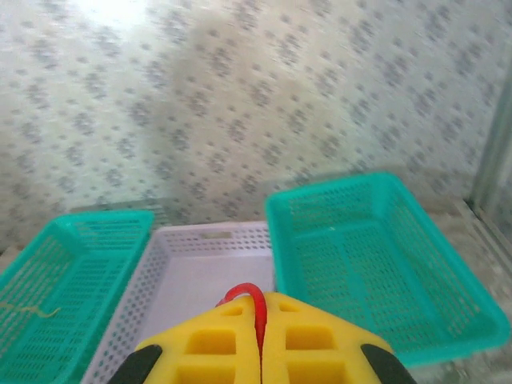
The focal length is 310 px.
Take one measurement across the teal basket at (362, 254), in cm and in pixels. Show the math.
Actual span ~ 35.7 cm
Edge pixels: (302, 187), (438, 362)
Apparent span = sqrt((438 - 302)**2 + (362 - 187)**2) = 222 px
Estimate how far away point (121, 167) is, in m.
0.663
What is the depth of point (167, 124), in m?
0.599
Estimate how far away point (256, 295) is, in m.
0.087
